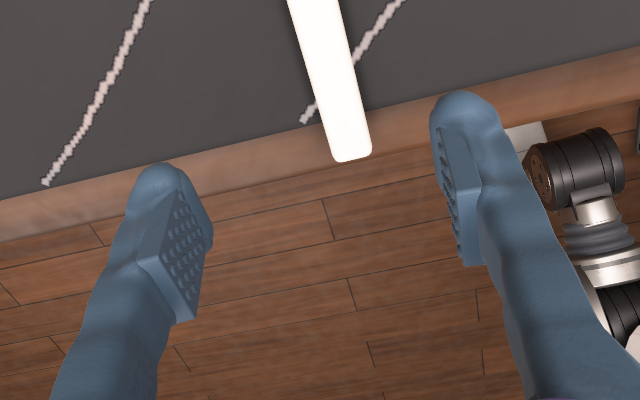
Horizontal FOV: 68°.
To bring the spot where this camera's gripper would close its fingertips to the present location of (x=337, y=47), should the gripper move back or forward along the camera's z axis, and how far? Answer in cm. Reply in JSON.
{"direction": "forward", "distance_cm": 14.2}

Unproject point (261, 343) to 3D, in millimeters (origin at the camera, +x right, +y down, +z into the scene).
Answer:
(-195, 479, 1579)

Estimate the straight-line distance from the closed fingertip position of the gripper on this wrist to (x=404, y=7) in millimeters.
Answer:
187

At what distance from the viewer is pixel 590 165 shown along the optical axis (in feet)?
2.535

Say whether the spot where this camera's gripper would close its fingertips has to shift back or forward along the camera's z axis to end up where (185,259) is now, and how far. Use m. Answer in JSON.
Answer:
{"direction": "back", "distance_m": 0.017}

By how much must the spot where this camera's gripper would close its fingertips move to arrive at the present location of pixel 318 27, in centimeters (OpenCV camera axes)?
(0.1, -9.1, 13.5)

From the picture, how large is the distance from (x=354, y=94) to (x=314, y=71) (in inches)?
1.14

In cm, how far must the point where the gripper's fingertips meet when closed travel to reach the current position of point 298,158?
22.8

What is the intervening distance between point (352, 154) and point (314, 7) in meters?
0.097

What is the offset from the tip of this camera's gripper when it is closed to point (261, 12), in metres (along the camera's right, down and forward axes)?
(-0.033, -0.104, 0.145)

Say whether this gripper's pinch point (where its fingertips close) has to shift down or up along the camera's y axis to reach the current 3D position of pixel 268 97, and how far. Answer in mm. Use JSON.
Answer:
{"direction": "up", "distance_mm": 60}

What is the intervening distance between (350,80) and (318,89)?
0.80 inches

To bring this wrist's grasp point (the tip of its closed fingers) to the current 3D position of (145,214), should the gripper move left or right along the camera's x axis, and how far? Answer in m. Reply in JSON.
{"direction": "left", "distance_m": 0.042}

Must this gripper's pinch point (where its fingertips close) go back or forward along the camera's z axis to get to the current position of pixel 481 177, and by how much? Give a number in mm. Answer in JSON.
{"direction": "back", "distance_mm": 38}

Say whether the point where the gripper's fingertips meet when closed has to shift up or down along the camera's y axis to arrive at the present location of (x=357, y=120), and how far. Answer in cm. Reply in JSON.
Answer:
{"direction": "up", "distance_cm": 4.4}

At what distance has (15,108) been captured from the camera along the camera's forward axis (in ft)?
1.030

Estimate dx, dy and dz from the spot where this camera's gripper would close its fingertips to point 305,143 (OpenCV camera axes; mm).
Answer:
(-9, -35, 218)

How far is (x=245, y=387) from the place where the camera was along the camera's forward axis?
172.0 centimetres

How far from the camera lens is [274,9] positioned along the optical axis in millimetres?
280

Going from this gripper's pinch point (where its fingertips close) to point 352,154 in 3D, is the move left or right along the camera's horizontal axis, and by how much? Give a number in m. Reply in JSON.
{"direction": "right", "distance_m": 0.024}
